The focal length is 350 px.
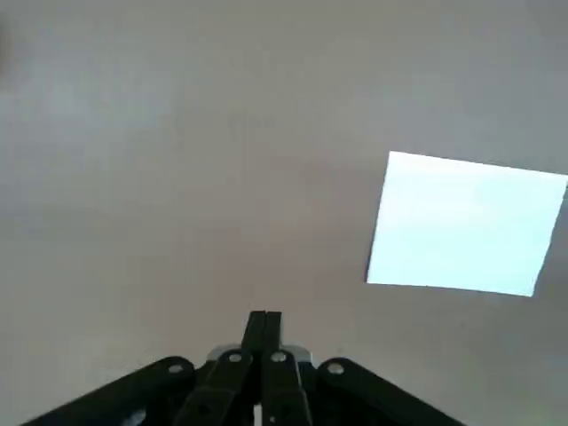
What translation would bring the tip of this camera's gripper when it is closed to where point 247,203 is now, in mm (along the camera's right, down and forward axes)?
(-49, -72, 357)

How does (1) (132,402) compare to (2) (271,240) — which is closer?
(1) (132,402)

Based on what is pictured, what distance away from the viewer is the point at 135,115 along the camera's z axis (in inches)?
18.40

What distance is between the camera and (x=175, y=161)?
1.600ft

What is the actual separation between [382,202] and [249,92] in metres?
0.256

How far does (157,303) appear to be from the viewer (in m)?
0.536

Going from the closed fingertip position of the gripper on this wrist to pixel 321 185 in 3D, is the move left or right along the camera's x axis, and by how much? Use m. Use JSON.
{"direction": "right", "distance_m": 0.063}

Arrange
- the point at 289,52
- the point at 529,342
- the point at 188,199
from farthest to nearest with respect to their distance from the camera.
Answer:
the point at 529,342 → the point at 188,199 → the point at 289,52

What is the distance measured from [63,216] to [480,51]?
0.646 m

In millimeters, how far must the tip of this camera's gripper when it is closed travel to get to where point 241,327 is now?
430

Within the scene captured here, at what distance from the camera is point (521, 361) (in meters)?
0.639

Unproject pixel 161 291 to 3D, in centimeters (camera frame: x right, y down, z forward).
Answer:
(-19.1, 11.4, 53.2)

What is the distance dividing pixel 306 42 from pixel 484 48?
0.260m

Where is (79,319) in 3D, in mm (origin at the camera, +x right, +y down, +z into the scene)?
(-319, 158, 528)

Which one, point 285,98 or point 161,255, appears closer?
point 285,98

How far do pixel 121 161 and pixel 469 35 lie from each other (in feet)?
1.725

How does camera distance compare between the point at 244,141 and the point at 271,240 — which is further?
the point at 271,240

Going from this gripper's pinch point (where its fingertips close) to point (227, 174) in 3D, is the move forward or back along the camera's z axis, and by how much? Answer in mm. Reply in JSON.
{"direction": "forward", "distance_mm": 344}

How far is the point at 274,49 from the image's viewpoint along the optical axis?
0.466 meters

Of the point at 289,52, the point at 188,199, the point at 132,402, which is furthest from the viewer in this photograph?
the point at 188,199

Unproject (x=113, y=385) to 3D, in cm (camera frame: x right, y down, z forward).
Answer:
(-4.7, 4.6, 9.3)

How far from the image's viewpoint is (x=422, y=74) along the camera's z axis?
49.5 centimetres

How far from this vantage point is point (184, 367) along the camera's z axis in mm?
103

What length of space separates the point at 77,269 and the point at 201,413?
522 millimetres

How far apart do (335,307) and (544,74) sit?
0.478 meters

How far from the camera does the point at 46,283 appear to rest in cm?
50.9

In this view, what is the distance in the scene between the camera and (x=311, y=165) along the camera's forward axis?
1.672 feet
